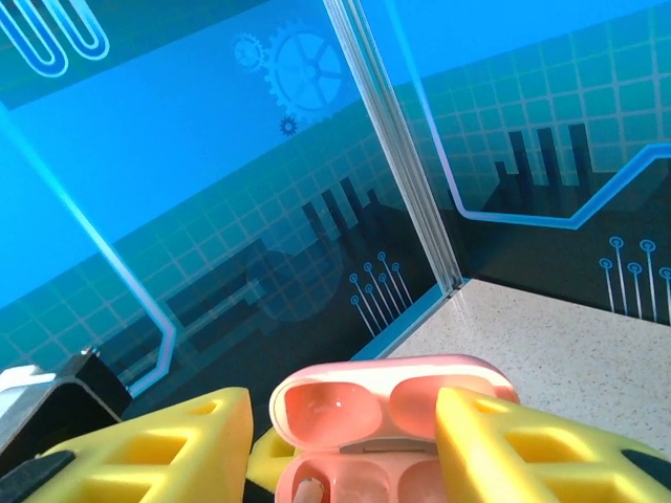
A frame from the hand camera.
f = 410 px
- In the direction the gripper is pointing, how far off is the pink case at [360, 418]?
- ~6 millimetres.
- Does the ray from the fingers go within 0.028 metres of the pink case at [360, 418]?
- Yes.
